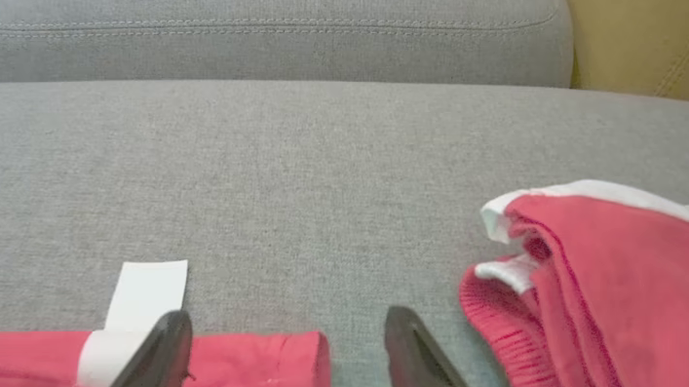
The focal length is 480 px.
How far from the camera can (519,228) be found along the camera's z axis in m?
0.158

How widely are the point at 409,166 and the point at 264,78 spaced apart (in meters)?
0.209

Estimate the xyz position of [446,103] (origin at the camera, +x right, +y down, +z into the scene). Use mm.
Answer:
(56, -48, 290)

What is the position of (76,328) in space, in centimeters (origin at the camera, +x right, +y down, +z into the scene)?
(-9.3, 4.6, 15.1)

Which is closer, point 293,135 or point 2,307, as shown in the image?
point 2,307

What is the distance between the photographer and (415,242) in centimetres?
19.9

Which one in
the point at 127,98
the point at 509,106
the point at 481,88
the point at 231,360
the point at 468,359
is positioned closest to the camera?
the point at 231,360

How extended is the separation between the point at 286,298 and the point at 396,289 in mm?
42

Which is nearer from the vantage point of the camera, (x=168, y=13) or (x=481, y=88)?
(x=481, y=88)

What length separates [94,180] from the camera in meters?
0.205

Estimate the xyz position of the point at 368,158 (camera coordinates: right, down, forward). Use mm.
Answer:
(11, -16, 237)

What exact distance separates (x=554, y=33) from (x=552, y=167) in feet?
0.789

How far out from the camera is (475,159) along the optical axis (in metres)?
0.246

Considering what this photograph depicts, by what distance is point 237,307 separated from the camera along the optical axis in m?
0.166

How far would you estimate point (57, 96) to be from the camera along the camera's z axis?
26.4 cm

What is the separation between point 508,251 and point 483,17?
277 millimetres

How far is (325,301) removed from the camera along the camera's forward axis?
0.566 ft

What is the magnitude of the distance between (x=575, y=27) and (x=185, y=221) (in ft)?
1.399

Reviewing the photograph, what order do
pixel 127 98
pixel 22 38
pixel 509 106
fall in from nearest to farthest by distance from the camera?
pixel 127 98
pixel 509 106
pixel 22 38

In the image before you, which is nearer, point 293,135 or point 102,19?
point 293,135

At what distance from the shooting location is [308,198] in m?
0.211

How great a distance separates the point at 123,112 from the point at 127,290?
0.124 metres

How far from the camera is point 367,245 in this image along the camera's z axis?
0.639 ft
